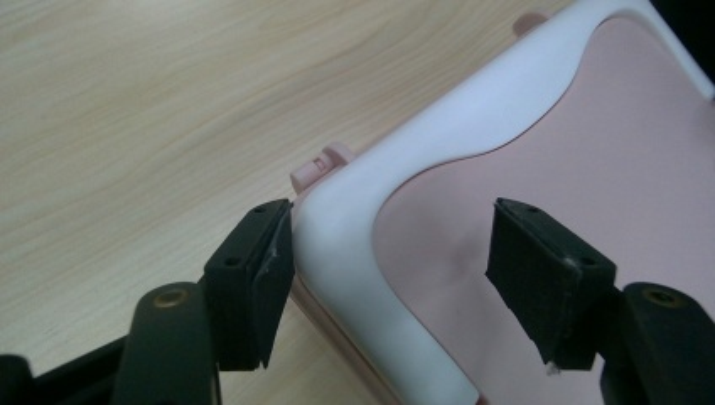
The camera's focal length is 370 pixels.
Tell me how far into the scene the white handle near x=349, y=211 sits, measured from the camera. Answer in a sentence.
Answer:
It's about 10.3 centimetres away.
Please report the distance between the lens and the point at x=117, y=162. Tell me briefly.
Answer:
24.4 centimetres.
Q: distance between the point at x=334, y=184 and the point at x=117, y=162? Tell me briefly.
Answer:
Approximately 20.8 centimetres.
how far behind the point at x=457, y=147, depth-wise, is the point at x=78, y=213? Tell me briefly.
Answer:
10.8 centimetres, approximately.
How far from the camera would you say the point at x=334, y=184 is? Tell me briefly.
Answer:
10.7 centimetres or so.
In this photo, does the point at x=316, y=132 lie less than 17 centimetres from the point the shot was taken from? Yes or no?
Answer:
No
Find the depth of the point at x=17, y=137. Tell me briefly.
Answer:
About 23.4 centimetres.
